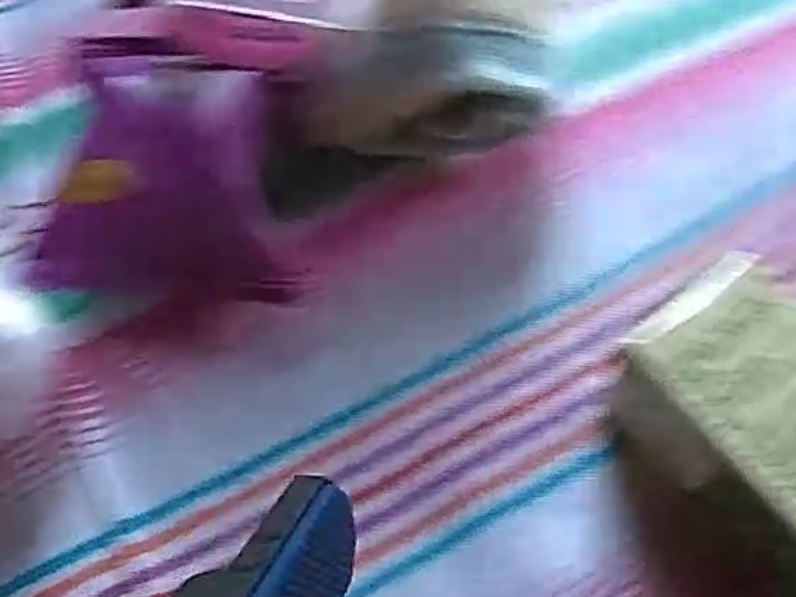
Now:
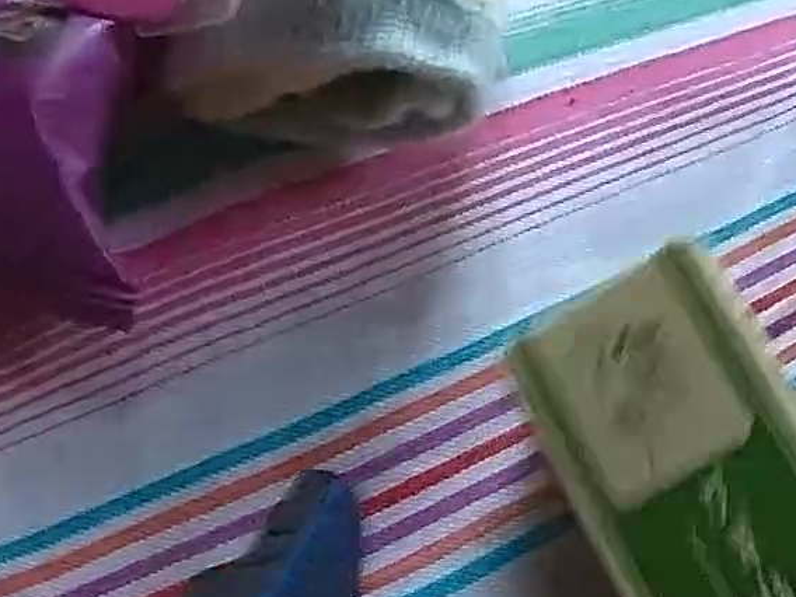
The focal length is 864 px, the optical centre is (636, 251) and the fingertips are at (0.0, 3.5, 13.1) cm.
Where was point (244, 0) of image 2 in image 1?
[361, 48]
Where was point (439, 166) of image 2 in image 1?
[520, 161]
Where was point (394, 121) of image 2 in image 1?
[482, 131]
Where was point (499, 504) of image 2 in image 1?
[588, 418]
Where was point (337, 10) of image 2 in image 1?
[432, 49]
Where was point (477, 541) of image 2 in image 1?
[572, 447]
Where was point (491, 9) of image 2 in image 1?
[549, 37]
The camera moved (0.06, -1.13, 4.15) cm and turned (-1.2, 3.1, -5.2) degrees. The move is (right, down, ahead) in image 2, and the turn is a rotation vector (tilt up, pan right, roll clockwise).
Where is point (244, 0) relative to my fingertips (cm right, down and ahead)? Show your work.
Match in image 1: (361, 48)
Lens distortion: too large to triangulate
Depth by eye ≈ 11.3 cm
Right of the camera ≈ -5.7 cm
Down from the camera ≈ -3.7 cm
Offset = (right, down, depth) - fingertips = (-5.7, -3.7, 11.3) - (0.0, 3.5, 13.1) = (-5.7, -7.2, -1.8) cm
Would closing now pinch that exact spot? no
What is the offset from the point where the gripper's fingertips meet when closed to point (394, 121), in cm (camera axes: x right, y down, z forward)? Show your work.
Match in image 1: (482, 131)
Lens distortion: too large to triangulate
Depth by eye ≈ 13.7 cm
Right of the camera ≈ -4.0 cm
Down from the camera ≈ -2.1 cm
Offset = (right, down, depth) - fingertips = (-4.0, -2.1, 13.7) - (0.0, 3.5, 13.1) = (-4.0, -5.6, 0.6) cm
Would closing now pinch that exact spot? no
